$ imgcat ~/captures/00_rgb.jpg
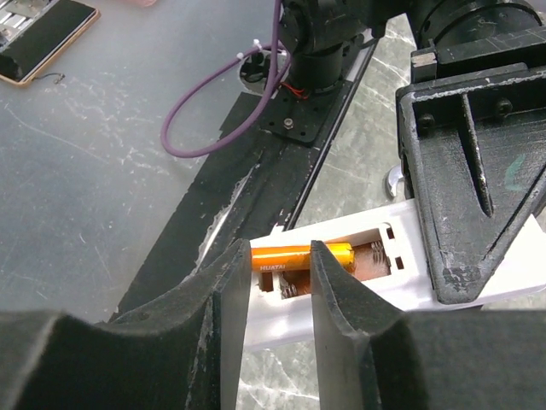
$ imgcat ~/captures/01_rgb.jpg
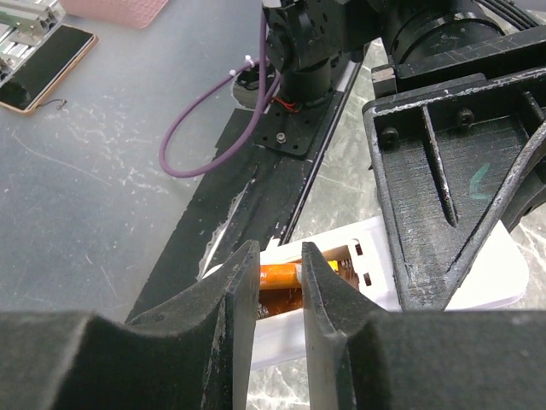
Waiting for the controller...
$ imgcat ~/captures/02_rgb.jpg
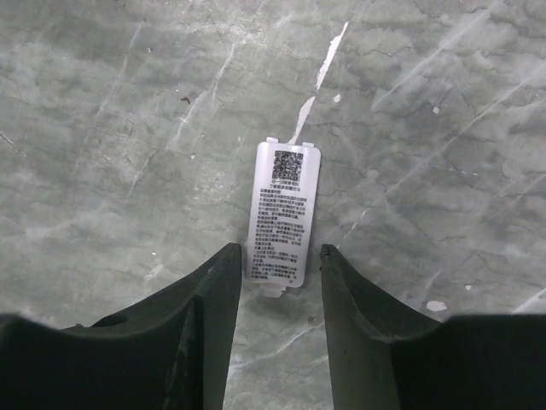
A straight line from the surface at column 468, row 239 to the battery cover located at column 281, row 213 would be 7.6 cm long.
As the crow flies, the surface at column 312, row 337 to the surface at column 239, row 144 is 9.1 cm.
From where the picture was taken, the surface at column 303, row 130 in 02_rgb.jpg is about 13.8 cm away.
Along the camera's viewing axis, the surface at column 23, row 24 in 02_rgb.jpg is 13.6 cm out.
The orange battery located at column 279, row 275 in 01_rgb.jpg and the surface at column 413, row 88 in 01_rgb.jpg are 9.8 cm apart.
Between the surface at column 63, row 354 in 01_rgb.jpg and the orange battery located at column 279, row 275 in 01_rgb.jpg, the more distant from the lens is the orange battery located at column 279, row 275 in 01_rgb.jpg.
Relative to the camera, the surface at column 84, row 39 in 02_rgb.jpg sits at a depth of 13.6 cm.
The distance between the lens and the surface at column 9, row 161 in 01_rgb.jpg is 50.9 cm.
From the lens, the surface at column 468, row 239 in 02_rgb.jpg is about 14.5 cm away.
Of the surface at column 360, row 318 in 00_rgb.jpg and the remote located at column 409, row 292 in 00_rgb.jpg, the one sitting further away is the remote located at column 409, row 292 in 00_rgb.jpg.
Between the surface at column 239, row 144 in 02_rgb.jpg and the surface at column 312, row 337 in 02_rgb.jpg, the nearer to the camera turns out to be the surface at column 239, row 144 in 02_rgb.jpg.
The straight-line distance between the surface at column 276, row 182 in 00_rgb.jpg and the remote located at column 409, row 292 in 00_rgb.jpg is 28.8 cm.
